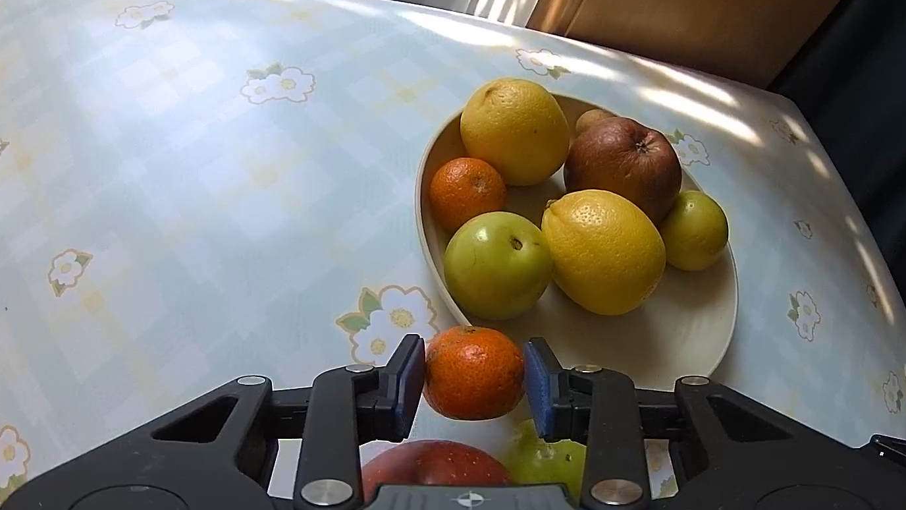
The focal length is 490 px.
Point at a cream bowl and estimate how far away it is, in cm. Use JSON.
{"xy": [671, 337], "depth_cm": 25.6}
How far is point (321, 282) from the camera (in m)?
0.22
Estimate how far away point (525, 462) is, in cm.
16.8
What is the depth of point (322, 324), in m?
0.21
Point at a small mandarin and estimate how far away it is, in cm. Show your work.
Location: (474, 371)
Endpoints: (471, 420), (478, 327)
Apparent size = √((478 − 471)² + (420 − 327)²) = 93 px
Real size ≈ 3.0 cm
Distance from the camera = focal length × real size ÷ apparent size = 490 × 3.0 ÷ 93 = 15.8 cm
